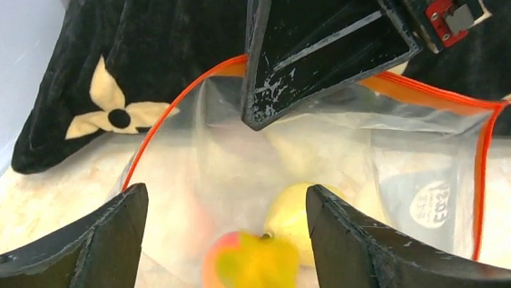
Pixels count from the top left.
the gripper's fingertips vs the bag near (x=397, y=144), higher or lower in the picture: lower
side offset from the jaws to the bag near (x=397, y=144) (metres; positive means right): 0.198
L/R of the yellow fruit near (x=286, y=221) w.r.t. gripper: right
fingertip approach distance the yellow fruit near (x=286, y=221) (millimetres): 68
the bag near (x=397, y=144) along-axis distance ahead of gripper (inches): 7.5
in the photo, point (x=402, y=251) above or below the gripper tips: below
